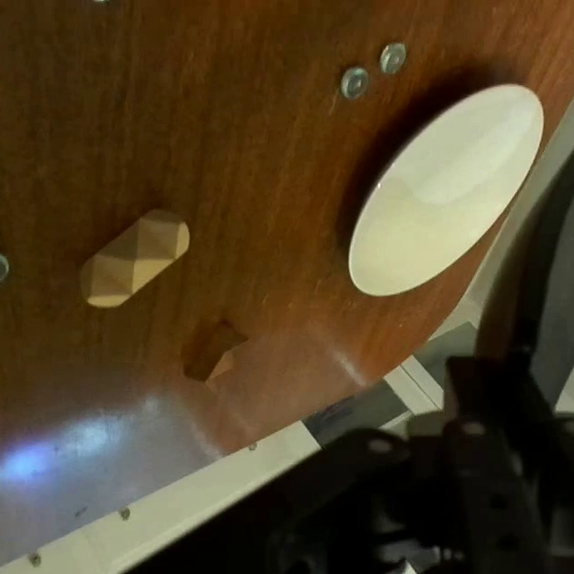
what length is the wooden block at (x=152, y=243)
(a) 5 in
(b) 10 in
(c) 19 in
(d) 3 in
(d) 3 in
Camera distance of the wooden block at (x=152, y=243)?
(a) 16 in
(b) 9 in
(a) 16 in
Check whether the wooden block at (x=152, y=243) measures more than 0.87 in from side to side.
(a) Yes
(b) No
(a) Yes
